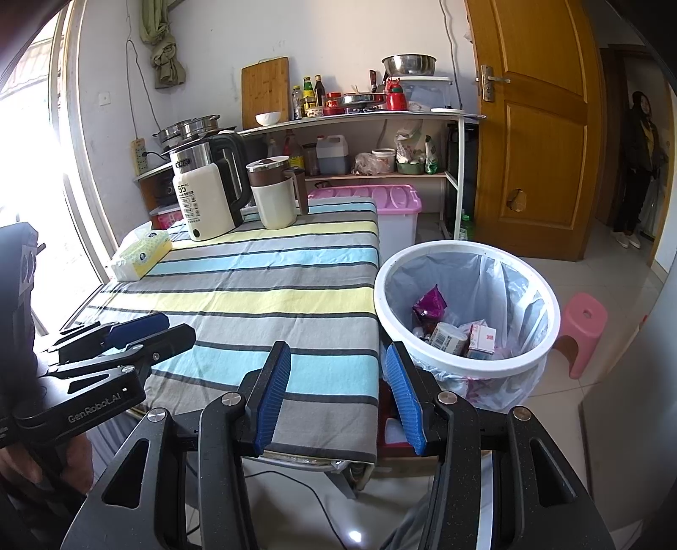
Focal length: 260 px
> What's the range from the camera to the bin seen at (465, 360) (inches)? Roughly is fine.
Maybe 8 inches.
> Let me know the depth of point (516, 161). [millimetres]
916 millimetres.
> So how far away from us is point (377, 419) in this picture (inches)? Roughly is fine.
It's 8 inches away.
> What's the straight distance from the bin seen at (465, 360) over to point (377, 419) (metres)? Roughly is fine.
0.09 metres
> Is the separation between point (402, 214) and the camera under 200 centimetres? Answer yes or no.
yes
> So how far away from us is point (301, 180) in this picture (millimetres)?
Looks like 447 millimetres.
